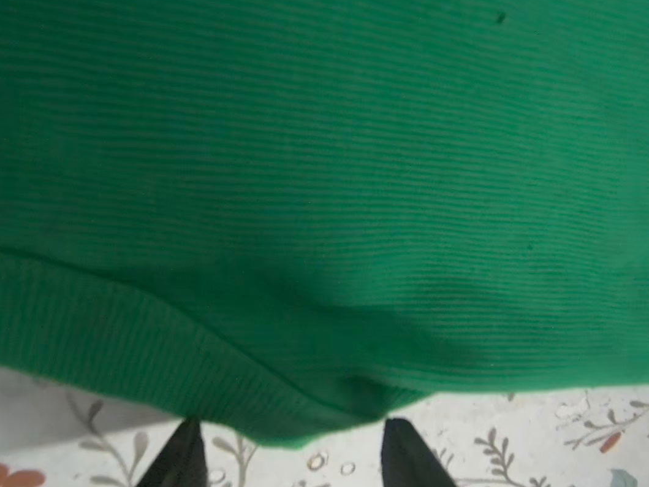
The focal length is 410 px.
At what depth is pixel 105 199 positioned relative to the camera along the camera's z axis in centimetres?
7.6

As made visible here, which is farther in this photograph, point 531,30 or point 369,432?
point 369,432

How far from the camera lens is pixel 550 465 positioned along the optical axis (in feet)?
0.55

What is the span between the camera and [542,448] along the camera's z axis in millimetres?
162

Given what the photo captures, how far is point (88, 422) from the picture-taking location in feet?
0.32

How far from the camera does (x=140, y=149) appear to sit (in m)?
0.07

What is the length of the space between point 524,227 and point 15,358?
4.52 inches

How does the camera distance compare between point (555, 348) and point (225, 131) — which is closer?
point (225, 131)

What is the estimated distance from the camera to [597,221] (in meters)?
0.11

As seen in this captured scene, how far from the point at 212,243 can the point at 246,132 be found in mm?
23

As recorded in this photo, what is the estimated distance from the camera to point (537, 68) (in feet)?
0.28

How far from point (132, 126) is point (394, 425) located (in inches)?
2.94

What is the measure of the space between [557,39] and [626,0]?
0.058 feet

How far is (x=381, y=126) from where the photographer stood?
0.08 meters

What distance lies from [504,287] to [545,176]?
0.03 metres

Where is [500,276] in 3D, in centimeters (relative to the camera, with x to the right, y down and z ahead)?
(4.3, 0.7, 10.6)

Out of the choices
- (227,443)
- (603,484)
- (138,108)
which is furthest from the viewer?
(603,484)

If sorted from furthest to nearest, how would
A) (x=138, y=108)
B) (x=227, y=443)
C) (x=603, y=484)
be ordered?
(x=603, y=484) > (x=227, y=443) > (x=138, y=108)

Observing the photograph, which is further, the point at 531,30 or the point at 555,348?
the point at 555,348

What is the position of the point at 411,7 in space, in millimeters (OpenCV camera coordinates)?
(16, -42, 76)

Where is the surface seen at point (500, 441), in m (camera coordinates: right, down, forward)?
(0.060, 0.063, 0.152)

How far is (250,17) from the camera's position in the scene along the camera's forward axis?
7.0 cm

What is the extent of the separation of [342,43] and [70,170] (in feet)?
0.18
